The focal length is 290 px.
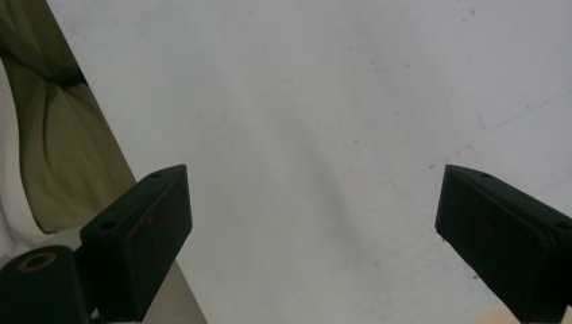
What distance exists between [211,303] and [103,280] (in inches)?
7.47

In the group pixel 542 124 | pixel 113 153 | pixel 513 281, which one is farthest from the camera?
pixel 113 153

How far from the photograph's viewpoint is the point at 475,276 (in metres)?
0.21

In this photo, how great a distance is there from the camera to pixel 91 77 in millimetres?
229

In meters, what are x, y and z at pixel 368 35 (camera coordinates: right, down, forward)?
(0.061, -0.092, 0.213)

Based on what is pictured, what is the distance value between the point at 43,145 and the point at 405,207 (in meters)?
0.38

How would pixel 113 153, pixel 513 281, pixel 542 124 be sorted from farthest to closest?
pixel 113 153 → pixel 542 124 → pixel 513 281

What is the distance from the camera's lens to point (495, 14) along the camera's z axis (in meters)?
0.21

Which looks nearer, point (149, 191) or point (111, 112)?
point (149, 191)

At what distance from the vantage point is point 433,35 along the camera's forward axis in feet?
0.69

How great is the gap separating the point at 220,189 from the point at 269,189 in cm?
3.8

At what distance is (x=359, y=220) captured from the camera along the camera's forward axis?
0.22m

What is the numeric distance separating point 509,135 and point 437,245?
0.09 meters

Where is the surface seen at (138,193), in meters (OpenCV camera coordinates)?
(-0.038, 0.008, 0.076)

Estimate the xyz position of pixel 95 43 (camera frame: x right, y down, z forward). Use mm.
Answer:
(-149, -92, 228)

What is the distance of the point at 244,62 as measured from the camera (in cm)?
22.0

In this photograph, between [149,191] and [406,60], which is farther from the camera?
[406,60]

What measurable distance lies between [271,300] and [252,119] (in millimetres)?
140

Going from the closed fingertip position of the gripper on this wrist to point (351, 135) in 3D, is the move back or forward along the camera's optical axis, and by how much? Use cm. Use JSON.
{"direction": "forward", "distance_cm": 10.5}

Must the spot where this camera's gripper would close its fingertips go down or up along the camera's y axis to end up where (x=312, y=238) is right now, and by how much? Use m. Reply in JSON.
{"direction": "down", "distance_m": 0.052}

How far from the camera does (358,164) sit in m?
0.22

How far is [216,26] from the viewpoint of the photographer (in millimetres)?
220

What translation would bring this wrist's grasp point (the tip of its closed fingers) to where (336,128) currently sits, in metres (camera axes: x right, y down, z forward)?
(0.029, -0.031, 0.106)

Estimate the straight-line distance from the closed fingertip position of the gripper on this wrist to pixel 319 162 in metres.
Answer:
0.11

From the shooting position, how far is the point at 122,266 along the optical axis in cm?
6.1

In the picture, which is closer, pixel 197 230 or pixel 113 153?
pixel 197 230

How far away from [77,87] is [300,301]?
384 mm
